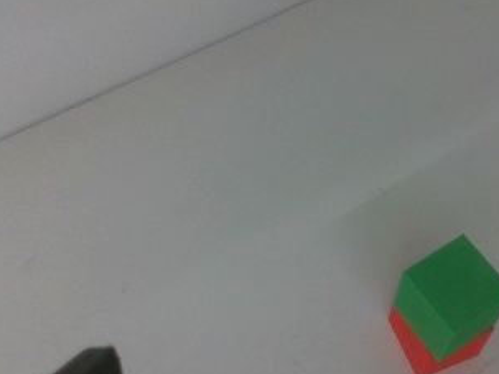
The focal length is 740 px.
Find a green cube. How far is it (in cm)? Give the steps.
Pixel: (455, 292)
Endpoints: (412, 327), (490, 265)
Apparent span = √((490 - 412)² + (327 - 265)²) = 100 px
Actual span ≈ 6.8 cm
Distance from the camera = focal length · actual span / apparent span = 740 · 6.8 / 100 = 50.3 cm
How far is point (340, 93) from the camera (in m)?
0.684
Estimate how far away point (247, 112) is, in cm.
66.7
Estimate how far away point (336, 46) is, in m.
0.713
